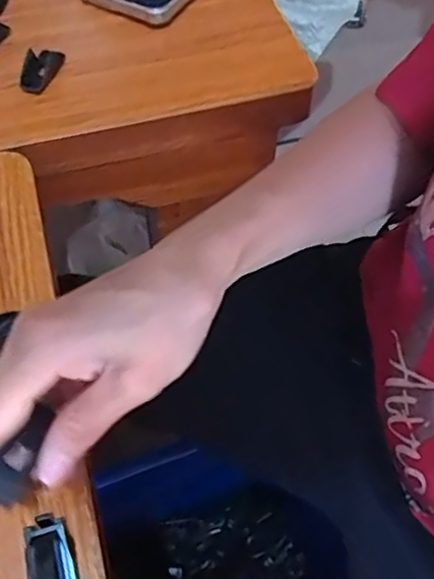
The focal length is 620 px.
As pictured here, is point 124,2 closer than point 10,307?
No

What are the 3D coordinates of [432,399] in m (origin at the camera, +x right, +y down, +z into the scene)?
(0.109, 0.055, 0.315)

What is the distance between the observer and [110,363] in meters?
0.245

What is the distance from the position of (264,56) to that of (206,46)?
42 millimetres

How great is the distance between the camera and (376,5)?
132.5cm

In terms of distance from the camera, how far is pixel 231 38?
45.3cm

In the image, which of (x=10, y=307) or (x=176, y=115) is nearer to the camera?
(x=10, y=307)

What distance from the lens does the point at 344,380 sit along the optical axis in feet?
1.426

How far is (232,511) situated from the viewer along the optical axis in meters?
0.740

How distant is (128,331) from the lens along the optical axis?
241mm

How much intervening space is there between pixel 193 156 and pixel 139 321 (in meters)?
0.240

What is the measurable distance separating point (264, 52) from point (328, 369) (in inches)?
9.10

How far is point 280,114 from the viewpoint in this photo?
1.433ft

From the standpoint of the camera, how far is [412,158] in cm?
34.2

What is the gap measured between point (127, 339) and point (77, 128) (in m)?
0.207

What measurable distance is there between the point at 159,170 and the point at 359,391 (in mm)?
216

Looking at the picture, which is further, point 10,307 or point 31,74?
point 31,74

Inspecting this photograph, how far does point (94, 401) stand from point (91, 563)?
73 mm

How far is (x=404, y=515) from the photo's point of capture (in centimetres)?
39.8

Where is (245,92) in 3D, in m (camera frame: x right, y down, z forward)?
(0.020, -0.135, 0.420)

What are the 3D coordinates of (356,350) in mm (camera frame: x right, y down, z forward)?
(97, 42, 434)
